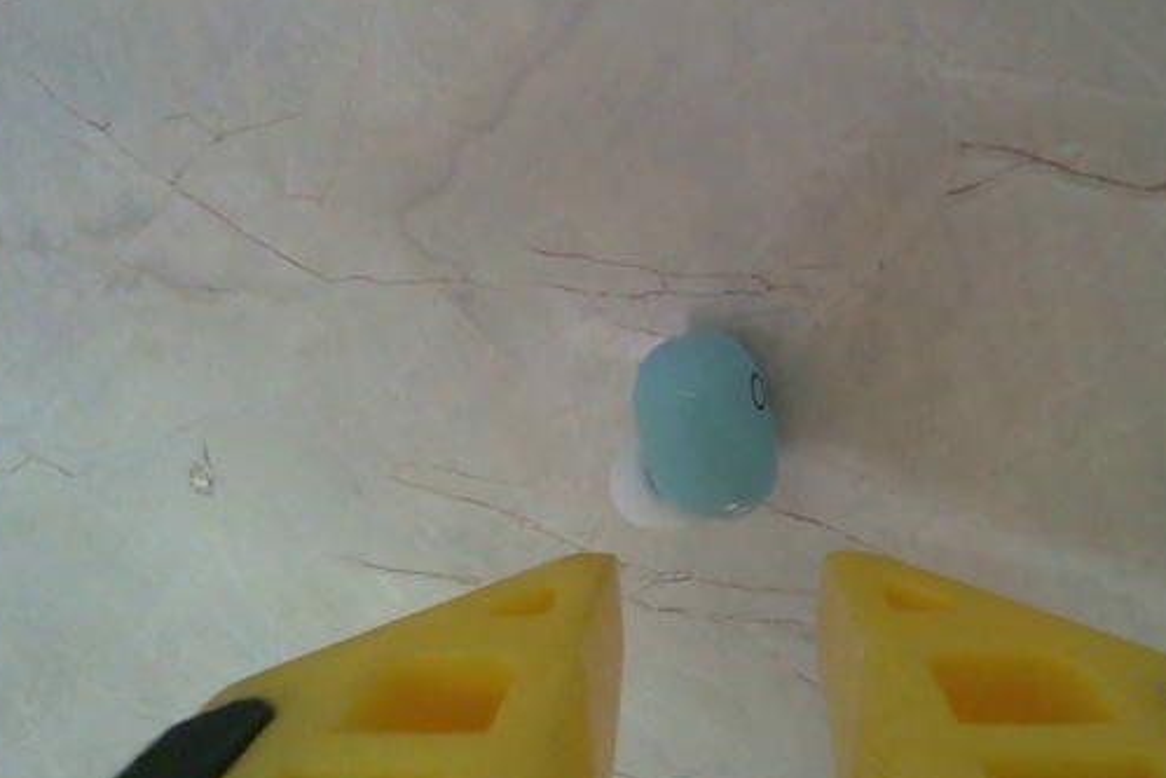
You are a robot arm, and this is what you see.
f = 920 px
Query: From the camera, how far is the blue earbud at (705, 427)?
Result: about 10.0 centimeters
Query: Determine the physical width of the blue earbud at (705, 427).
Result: about 1.5 centimeters
